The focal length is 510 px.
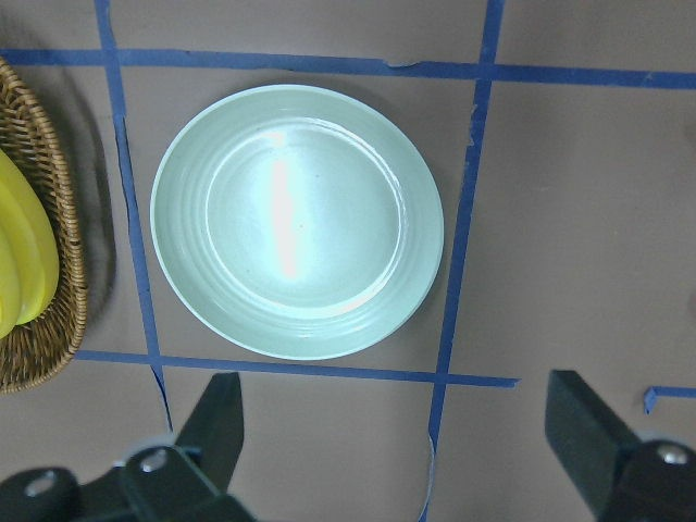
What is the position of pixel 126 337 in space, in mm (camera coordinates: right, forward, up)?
(-188, 415, -64)

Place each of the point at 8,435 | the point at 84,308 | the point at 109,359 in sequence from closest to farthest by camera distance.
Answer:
1. the point at 84,308
2. the point at 109,359
3. the point at 8,435

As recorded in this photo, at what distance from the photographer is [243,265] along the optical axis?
37.4 cm

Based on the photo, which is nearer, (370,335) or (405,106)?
(405,106)

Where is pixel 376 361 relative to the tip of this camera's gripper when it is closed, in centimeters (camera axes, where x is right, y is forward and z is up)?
(0.5, 25.2, -4.4)

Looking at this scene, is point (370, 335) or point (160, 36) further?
point (370, 335)

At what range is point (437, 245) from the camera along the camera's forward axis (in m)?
0.343

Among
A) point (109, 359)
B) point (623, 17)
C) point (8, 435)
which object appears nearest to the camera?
point (623, 17)

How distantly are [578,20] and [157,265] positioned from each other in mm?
329

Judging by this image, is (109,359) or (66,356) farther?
(109,359)

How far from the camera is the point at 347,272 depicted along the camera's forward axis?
0.371m

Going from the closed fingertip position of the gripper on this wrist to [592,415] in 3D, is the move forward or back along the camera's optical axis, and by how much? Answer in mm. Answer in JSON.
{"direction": "back", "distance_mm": 42}

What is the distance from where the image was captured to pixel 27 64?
32.8 centimetres

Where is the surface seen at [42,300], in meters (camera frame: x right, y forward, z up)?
(-0.223, 0.361, -0.029)

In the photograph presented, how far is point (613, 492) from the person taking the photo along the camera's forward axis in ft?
0.283

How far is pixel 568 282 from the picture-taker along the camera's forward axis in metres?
0.372

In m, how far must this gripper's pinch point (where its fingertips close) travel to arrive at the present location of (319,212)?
0.211

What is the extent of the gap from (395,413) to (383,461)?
0.187ft

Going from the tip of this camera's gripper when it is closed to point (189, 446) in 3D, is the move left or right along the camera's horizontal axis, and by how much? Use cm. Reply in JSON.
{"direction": "left", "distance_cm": 4.7}

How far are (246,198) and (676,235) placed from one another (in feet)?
0.986

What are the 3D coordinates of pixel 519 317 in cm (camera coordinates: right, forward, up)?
(12.4, 38.7, -4.4)

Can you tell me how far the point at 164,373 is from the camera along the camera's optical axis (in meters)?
0.429

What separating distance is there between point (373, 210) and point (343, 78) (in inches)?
3.46

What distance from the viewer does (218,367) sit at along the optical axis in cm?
42.3

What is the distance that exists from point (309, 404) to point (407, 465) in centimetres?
10.9

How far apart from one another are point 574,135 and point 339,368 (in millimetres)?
246

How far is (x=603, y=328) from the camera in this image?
1.271 feet
